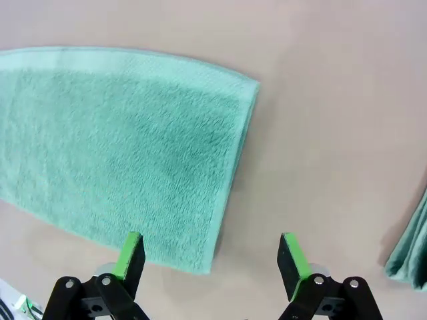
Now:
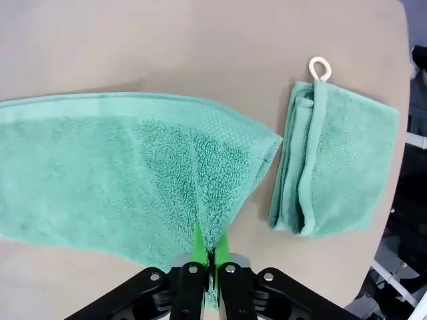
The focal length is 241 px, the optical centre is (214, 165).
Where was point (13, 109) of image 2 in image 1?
[103, 55]
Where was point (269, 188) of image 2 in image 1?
[400, 230]
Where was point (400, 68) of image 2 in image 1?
out of view
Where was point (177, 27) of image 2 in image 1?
[356, 9]
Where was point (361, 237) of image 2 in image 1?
out of view
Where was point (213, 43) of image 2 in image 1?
[392, 42]
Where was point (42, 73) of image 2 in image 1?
[158, 15]
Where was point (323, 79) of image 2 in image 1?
out of view
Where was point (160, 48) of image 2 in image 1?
[335, 27]
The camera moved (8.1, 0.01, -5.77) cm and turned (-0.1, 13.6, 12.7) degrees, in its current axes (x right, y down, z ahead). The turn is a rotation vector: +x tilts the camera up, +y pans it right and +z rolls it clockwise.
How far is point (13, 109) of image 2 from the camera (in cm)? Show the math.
Same point in image 1: (103, 55)
Lens distortion: too large to triangulate
Depth ≈ 19.4 cm
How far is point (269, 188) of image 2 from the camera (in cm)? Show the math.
Same point in image 1: (400, 230)
Lens distortion: too large to triangulate
Depth ≈ 27.8 cm
